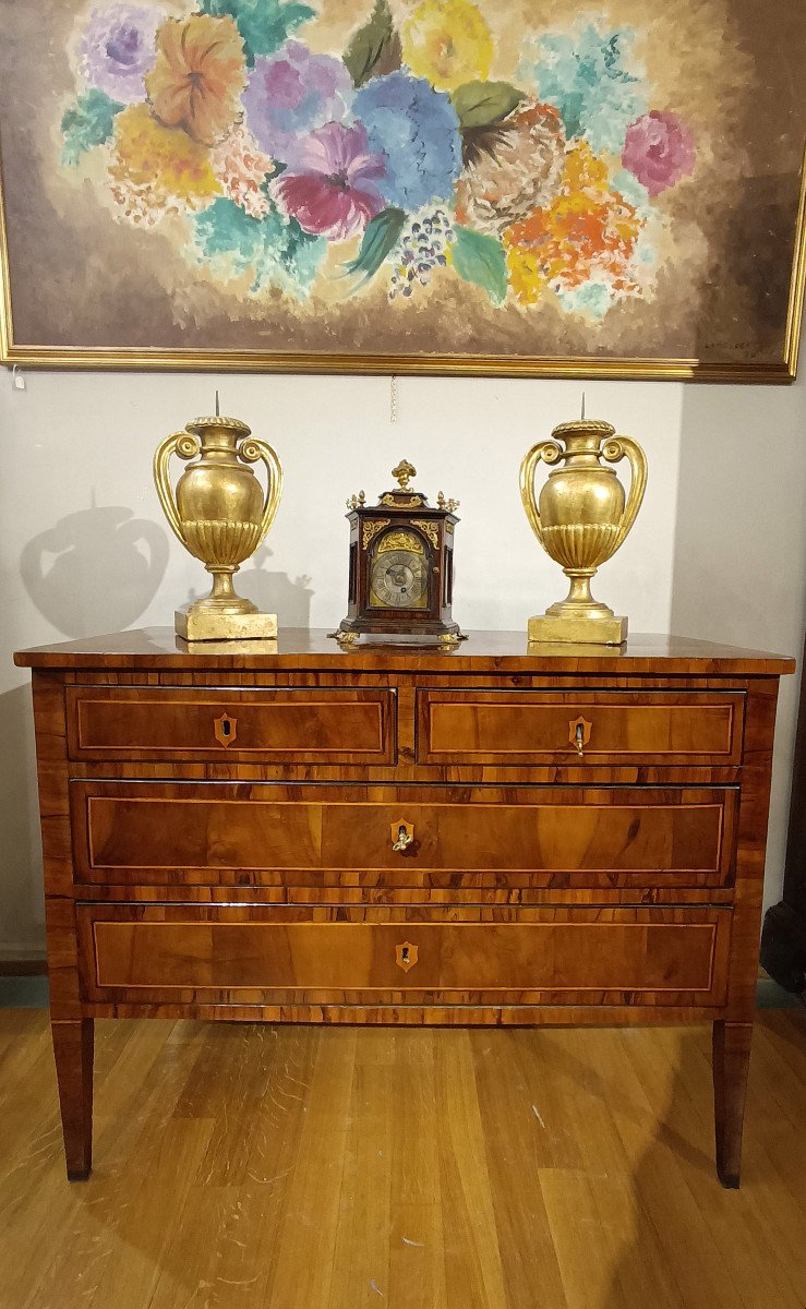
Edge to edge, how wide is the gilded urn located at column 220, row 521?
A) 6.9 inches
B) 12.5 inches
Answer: A) 6.9 inches
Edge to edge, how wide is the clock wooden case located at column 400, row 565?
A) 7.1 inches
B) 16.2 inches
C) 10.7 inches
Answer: A) 7.1 inches
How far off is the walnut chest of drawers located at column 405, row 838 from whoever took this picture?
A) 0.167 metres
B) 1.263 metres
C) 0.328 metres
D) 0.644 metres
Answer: B) 1.263 metres
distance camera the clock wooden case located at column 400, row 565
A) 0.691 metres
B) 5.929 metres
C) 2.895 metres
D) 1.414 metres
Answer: D) 1.414 metres
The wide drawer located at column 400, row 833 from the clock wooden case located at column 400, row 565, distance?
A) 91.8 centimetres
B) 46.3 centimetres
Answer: B) 46.3 centimetres
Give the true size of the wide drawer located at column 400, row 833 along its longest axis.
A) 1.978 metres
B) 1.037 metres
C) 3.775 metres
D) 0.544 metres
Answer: B) 1.037 metres
